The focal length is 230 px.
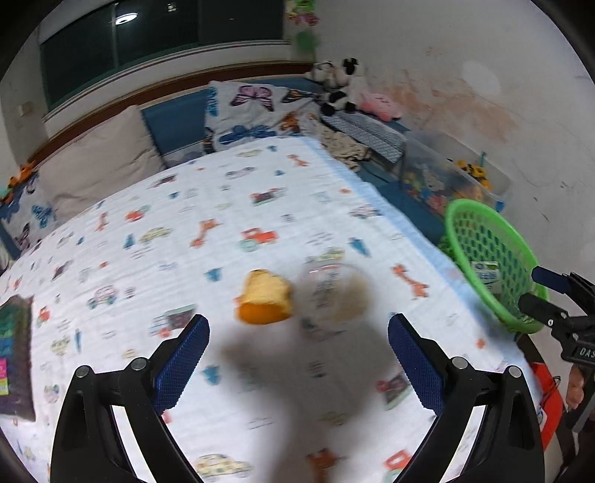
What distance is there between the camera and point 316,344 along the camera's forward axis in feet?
0.632

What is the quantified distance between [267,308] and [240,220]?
0.146 metres

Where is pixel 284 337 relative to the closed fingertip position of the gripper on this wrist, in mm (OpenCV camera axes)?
(-11, 41, 66)

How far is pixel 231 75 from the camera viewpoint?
1.033 m

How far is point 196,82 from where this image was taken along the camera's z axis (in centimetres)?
95.7

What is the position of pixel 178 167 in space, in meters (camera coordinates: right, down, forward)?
(-0.236, -0.171, 0.391)

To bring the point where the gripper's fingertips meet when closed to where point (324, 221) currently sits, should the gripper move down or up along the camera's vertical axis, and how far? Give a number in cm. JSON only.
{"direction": "up", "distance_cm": 7.6}

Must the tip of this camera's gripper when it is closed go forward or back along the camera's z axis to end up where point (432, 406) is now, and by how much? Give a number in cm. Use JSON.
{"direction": "back", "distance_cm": 7.3}

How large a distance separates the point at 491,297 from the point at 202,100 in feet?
3.990

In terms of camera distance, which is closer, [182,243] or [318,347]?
[318,347]

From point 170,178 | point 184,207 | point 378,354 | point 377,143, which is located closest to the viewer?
point 378,354

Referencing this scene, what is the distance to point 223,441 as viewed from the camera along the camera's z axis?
0.131 m

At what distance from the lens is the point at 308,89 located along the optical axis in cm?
104.4

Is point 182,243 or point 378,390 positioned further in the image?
point 182,243

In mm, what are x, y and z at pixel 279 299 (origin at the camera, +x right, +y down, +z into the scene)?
(-15, 40, 195)

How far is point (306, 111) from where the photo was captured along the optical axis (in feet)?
3.313

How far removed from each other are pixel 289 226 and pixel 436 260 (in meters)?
0.194

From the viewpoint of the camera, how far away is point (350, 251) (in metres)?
0.262

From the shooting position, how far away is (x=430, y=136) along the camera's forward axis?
82.1cm

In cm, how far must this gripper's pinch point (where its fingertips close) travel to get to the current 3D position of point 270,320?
6.6

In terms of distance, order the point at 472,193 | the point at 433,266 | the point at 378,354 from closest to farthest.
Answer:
the point at 378,354
the point at 433,266
the point at 472,193

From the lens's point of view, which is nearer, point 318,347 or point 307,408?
point 307,408

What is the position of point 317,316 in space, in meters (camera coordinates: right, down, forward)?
(0.017, 0.054, 0.189)

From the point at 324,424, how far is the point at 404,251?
0.705ft

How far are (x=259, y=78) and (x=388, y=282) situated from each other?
1.378m

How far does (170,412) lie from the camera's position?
0.141 m

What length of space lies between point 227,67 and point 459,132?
53.68 inches
